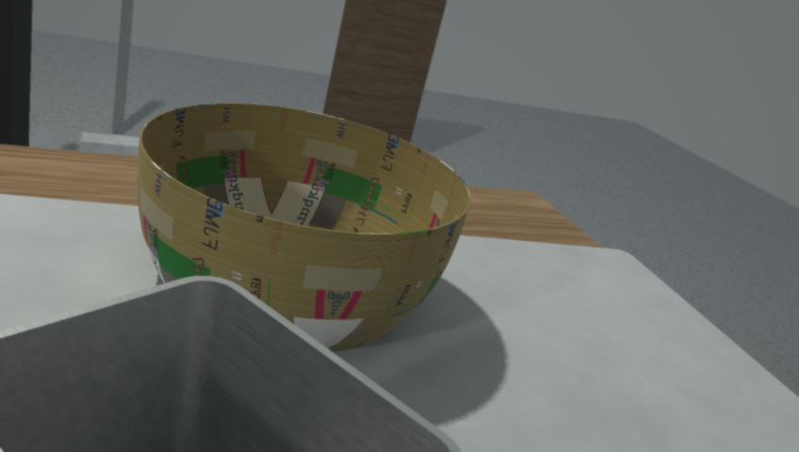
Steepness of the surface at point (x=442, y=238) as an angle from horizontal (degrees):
89
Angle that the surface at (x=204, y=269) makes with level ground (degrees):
79
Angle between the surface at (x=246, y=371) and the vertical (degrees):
0
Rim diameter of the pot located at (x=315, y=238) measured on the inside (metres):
0.201
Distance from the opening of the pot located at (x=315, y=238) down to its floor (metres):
0.087
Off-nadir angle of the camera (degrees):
67
